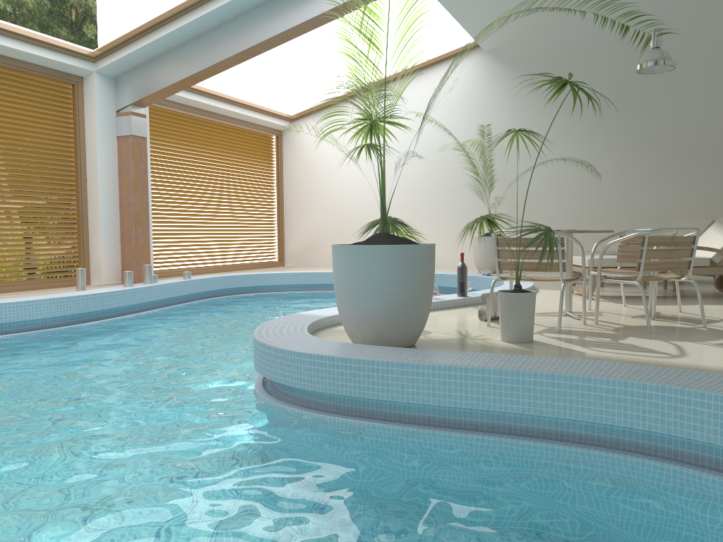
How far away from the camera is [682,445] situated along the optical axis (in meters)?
2.63

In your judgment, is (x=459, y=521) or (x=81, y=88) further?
(x=81, y=88)

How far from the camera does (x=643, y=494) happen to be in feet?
7.56

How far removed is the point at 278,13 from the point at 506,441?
6765mm

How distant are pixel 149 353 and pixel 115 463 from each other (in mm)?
2619

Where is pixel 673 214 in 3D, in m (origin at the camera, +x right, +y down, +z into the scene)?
(5.32, -0.96, 10.69)

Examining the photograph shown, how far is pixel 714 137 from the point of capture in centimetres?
1036

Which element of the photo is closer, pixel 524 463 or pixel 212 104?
pixel 524 463

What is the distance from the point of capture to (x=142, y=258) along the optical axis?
30.8 feet

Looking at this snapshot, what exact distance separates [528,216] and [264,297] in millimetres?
5229

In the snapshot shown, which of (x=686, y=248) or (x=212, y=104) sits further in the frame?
(x=212, y=104)

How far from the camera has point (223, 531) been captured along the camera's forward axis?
2.05m

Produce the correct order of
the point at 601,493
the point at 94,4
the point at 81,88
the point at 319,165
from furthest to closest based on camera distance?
the point at 94,4 > the point at 319,165 > the point at 81,88 > the point at 601,493

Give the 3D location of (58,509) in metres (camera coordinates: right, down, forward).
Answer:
(-1.08, 0.85, 2.23)

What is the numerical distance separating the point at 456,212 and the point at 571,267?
7084 mm

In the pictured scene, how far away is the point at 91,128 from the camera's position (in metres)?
8.97

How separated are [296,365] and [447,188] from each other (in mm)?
9382

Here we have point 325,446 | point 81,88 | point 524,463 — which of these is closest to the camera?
point 524,463

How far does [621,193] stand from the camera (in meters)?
11.0

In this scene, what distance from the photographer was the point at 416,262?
3.73 meters

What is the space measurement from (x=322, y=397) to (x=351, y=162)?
33.3 feet

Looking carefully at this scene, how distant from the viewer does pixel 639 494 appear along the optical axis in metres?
2.30

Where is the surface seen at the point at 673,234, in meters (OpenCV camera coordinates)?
(2.65, -0.31, 5.31)
